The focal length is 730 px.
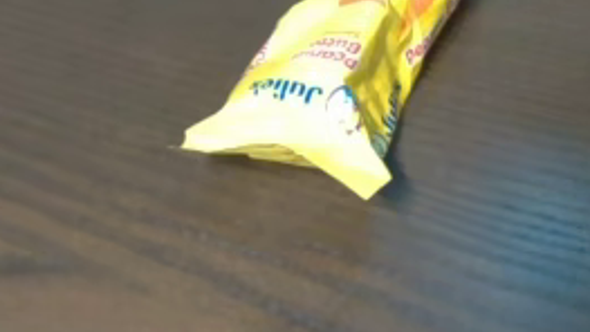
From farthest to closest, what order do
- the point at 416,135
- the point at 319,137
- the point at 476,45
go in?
the point at 476,45 > the point at 416,135 > the point at 319,137

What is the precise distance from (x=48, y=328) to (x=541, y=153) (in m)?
0.156

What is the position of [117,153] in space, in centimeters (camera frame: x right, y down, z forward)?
(-5.7, -0.4, 24.1)

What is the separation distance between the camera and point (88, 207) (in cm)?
23.0

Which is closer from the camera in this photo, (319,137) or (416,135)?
(319,137)

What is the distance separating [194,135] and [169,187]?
2.3cm

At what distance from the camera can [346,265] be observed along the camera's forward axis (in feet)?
0.687

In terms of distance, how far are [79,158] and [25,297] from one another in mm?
50

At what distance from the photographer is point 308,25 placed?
0.232 metres

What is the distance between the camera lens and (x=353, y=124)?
0.204 m

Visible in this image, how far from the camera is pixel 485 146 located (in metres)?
0.229

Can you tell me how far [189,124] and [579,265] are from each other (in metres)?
0.131

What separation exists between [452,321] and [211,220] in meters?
0.078

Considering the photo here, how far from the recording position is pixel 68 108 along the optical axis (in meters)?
0.254

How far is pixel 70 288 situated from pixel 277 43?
96 millimetres

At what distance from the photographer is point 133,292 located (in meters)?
0.211

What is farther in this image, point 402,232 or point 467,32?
point 467,32

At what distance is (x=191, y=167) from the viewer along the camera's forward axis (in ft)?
0.771

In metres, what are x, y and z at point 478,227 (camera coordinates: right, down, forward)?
(0.055, 0.018, 0.213)

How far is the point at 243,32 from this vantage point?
268 millimetres

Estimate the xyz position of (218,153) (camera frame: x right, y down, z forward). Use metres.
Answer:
(-0.024, -0.004, 0.237)

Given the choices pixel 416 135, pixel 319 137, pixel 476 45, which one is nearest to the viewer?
pixel 319 137

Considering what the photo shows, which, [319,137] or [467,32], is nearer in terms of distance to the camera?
[319,137]
